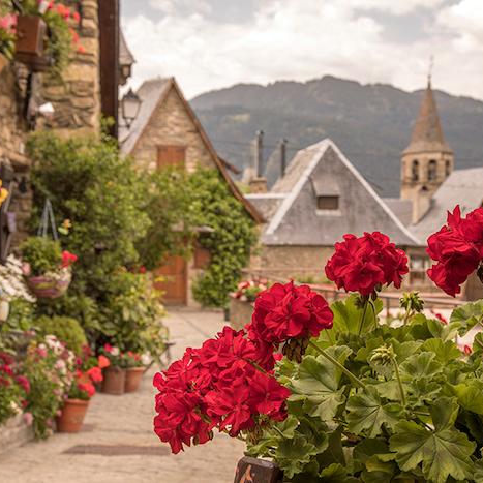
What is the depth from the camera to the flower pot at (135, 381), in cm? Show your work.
Opposite edges: (135, 366), (135, 391)
True size across the view ≈ 30.9 cm
Apparent size = 391 - 366 = 25 px
Focal length ≈ 780 px
Depth = focal length × true size / apparent size = 780 × 30.9 / 25 = 964.1 cm
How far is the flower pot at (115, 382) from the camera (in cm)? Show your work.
Opposite edges: (113, 366), (113, 395)
True size across the view ≈ 34.4 cm
Apparent size = 395 - 366 = 29 px
Depth = focal length × true size / apparent size = 780 × 34.4 / 29 = 925.2 cm
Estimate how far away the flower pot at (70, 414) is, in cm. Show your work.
Opposite edges: (72, 398), (72, 433)
True size across the view ≈ 31.0 cm
Apparent size = 433 - 398 = 35 px
Depth = focal length × true size / apparent size = 780 × 31.0 / 35 = 690.9 cm
